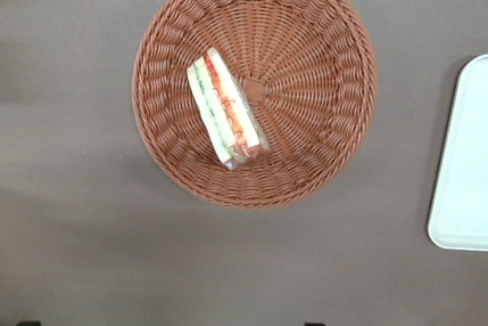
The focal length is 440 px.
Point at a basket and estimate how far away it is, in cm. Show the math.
Pixel: (320, 46)
Edge pixels: (132, 84), (375, 84)
Span in pixels = 375 - 132 = 243 px
Physical span ≈ 29.1 cm
Distance = focal length * physical span / span in pixels = 440 * 29.1 / 243 = 52.7 cm
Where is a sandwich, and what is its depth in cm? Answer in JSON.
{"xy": [225, 111], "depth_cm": 49.9}
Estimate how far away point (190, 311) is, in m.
0.681
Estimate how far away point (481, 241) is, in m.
0.627
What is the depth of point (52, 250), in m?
0.662
